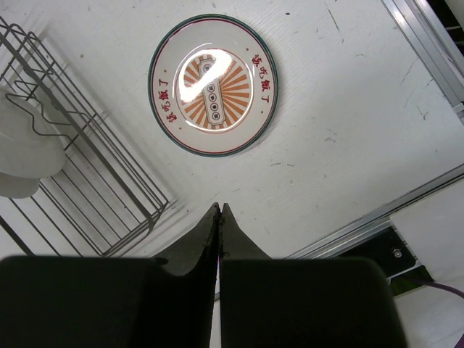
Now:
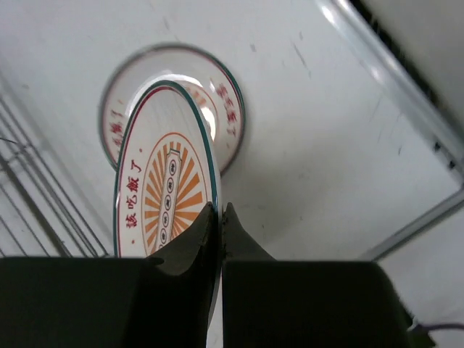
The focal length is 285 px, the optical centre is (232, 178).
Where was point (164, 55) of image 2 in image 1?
[203, 26]
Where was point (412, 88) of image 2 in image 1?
[448, 51]
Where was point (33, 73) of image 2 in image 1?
[91, 47]
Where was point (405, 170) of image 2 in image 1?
[429, 134]
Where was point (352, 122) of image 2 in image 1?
[381, 88]
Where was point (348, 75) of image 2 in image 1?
[381, 40]
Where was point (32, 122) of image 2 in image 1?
[95, 92]
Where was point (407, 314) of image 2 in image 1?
[414, 257]
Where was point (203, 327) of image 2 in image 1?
on the gripper
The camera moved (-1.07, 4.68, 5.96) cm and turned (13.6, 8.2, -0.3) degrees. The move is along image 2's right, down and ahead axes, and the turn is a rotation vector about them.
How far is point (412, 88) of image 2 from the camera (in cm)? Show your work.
In image 1: (448, 51)
Lens distortion: small
With the camera's turn undone = (448, 51) rotated by (-13.6, -8.2, 0.3) degrees = (379, 134)
Disparity in y = 134 - 88 = 46 px
Pixels from centre = 134 - 178 = -44 px
Depth = (focal length * move down - pixels from centre * move ahead) / disparity = (285 * 4.68 - (-44) * 5.96) / 46 = (1333.8 - (-262.24)) / 46 = 1596.04 / 46 = 34.7 cm
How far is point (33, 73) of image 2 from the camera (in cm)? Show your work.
In image 1: (91, 47)
Lens distortion: small
With the camera's turn undone = (91, 47) rotated by (-13.6, -8.2, 0.3) degrees = (50, 114)
Disparity in y = 114 - 73 = 41 px
Pixels from centre = 114 - 178 = -64 px
Depth = (focal length * move down - pixels from centre * move ahead) / disparity = (285 * 4.68 - (-64) * 5.96) / 41 = (1333.8 - (-381.44)) / 41 = 1715.24 / 41 = 41.8 cm
